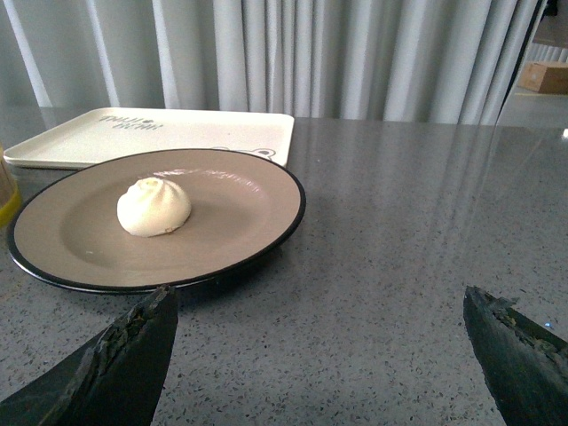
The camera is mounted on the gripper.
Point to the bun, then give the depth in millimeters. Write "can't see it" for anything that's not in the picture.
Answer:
(155, 206), 274 mm
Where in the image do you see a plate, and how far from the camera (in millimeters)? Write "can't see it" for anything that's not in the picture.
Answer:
(240, 208), 321 mm
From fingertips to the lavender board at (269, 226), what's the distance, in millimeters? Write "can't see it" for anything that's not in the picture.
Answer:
can't see it
